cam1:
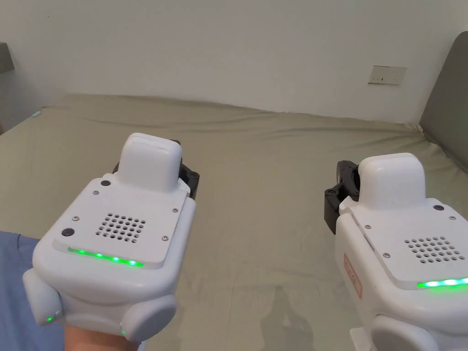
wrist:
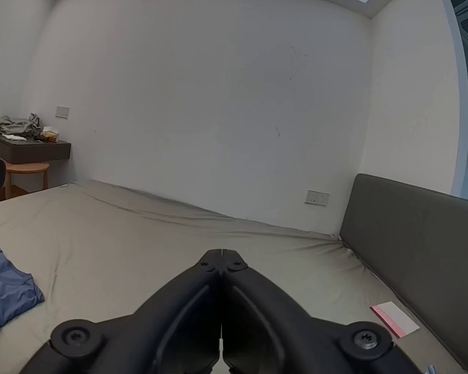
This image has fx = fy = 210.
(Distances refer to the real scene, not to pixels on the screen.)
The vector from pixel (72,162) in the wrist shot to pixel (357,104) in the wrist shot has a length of 2.3 m.
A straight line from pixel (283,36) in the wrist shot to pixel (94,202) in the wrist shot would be 1.7 m long.
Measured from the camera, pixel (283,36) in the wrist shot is 1.2 m away.
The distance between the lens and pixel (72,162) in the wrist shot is 1.4 m.
